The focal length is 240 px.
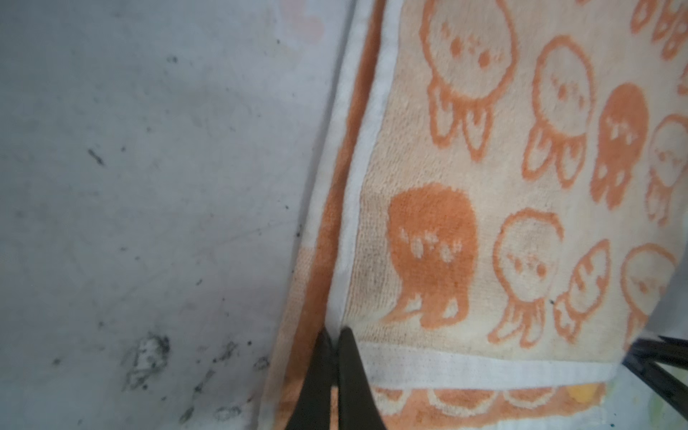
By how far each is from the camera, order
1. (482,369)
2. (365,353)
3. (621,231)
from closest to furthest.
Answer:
(365,353), (482,369), (621,231)

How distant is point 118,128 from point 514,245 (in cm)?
15.9

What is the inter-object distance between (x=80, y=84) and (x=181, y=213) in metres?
0.039

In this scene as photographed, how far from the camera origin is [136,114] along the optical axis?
0.069m

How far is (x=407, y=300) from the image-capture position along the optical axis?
10.1 cm

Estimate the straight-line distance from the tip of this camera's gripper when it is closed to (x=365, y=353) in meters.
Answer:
0.015

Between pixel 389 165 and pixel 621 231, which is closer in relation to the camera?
pixel 389 165

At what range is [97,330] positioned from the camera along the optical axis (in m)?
0.072

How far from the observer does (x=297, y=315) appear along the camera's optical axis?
91 mm

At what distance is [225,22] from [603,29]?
17.8 cm

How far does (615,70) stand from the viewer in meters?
0.128

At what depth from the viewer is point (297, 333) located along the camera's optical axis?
92 mm

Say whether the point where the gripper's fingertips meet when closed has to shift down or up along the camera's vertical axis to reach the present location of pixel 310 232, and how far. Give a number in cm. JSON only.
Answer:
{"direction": "up", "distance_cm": 4.2}

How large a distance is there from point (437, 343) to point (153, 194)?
12.5 centimetres

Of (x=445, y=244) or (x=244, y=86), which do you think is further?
(x=445, y=244)

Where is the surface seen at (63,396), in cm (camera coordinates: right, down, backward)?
(-8.1, 5.3, -7.2)

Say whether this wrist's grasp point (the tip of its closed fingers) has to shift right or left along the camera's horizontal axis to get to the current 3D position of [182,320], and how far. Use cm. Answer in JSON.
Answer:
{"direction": "left", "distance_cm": 5.0}

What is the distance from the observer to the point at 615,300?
15.8 centimetres

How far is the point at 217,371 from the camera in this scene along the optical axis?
0.281 feet

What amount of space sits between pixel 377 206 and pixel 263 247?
44mm

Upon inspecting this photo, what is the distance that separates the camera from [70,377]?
0.072 metres

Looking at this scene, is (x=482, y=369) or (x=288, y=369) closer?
(x=288, y=369)

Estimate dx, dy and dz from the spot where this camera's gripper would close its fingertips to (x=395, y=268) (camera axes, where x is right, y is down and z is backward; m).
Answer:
(0.025, -0.028, -0.004)

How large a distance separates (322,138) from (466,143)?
0.060 meters

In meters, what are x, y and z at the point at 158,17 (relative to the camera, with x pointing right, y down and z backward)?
(-0.050, -0.050, -0.068)

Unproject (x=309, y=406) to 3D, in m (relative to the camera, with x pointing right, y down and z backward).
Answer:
(-0.007, 0.047, -0.061)

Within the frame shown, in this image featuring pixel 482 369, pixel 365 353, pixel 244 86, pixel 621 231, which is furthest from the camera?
pixel 621 231
